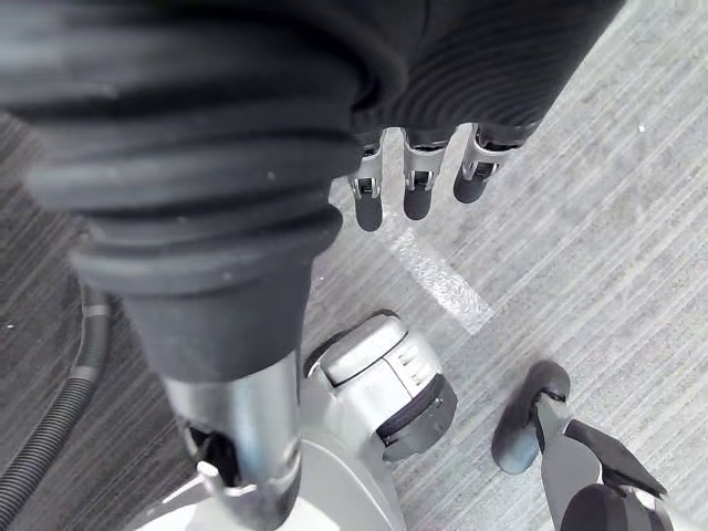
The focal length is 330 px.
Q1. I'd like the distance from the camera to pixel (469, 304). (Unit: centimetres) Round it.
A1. 59 cm.

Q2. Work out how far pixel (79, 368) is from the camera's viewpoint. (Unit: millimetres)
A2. 562 mm.

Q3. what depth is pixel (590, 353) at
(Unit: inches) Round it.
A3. 23 in.

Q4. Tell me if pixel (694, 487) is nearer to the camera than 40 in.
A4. Yes.

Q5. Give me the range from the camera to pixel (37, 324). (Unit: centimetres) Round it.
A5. 65 cm.

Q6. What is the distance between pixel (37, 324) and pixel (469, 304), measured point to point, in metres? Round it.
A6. 0.83 m.

